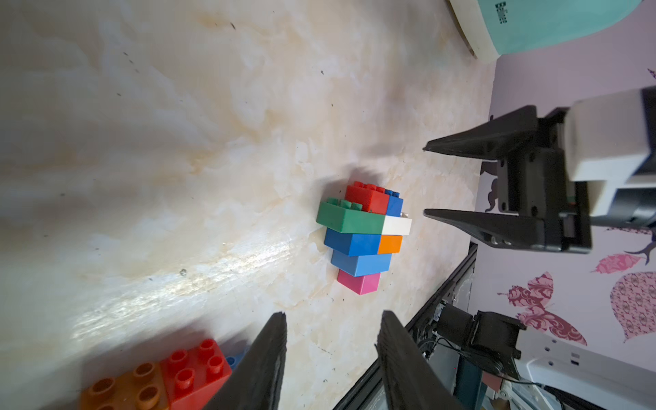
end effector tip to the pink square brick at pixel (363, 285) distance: 0.140m
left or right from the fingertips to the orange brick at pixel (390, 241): right
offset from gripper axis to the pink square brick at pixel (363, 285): 0.033m to the right and 0.088m down
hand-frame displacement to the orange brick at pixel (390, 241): 0.065m to the right, 0.063m down and 0.137m forward
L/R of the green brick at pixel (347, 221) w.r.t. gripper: right
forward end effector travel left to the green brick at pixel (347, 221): 0.098m
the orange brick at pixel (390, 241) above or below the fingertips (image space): above
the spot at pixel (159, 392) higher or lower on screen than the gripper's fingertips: lower
